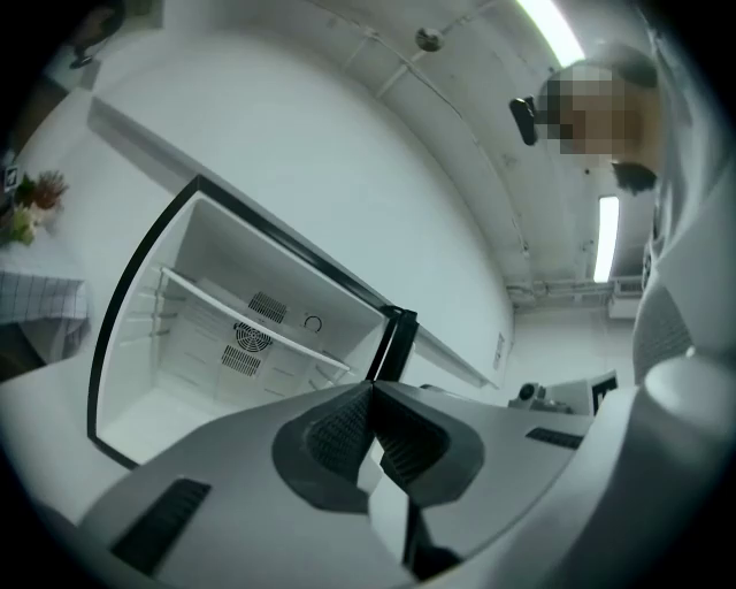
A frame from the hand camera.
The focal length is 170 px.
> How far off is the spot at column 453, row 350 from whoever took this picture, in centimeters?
146.8 cm
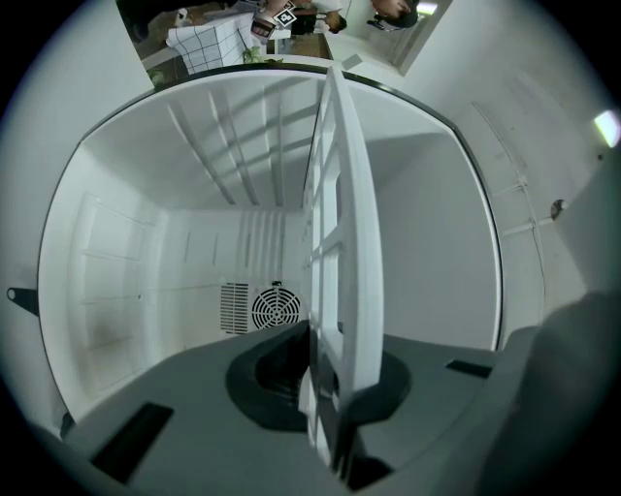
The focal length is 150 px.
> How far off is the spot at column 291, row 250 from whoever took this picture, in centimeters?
24.6 cm
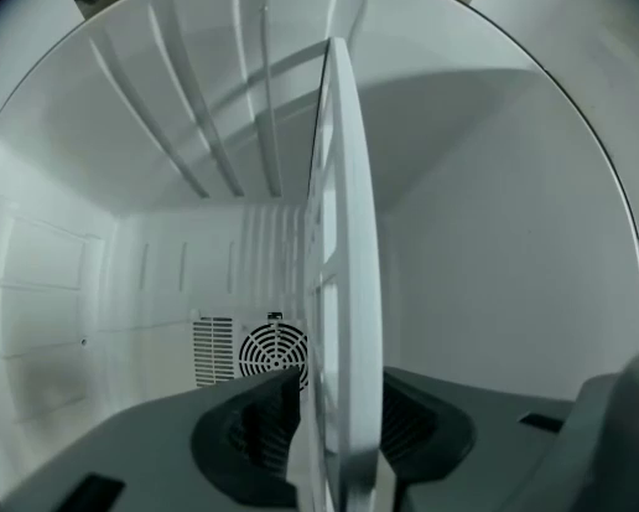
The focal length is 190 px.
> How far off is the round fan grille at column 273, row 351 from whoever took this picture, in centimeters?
17.2 cm
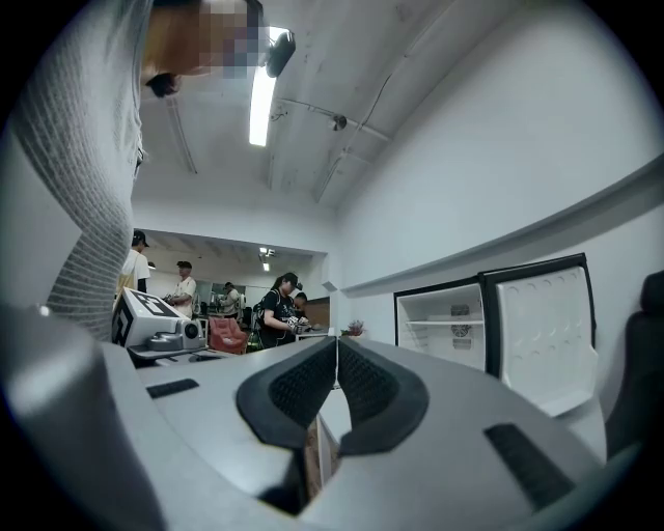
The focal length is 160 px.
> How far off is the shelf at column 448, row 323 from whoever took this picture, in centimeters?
46.5 cm
